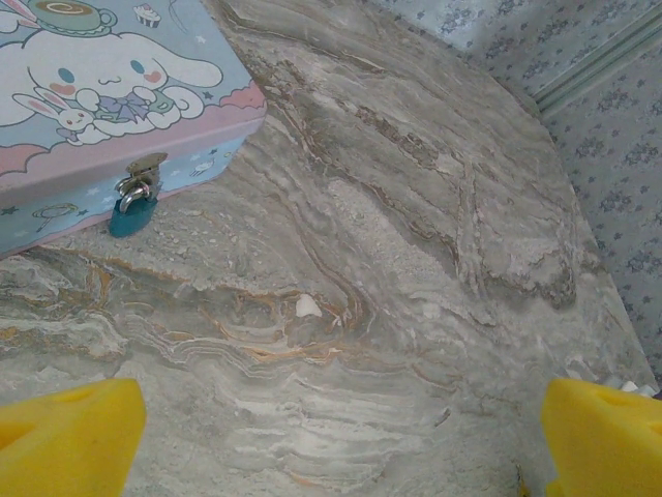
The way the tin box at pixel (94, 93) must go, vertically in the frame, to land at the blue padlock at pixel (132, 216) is down.
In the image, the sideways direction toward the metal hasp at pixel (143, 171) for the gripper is left.
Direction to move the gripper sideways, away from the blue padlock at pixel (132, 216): right.
